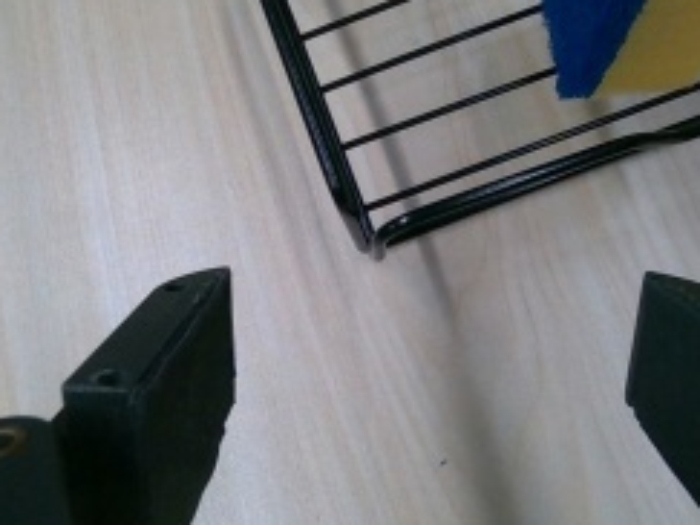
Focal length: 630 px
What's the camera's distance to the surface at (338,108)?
20.2 centimeters.
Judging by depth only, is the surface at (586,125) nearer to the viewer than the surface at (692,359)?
No.
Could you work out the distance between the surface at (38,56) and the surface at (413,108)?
13.6 centimeters.
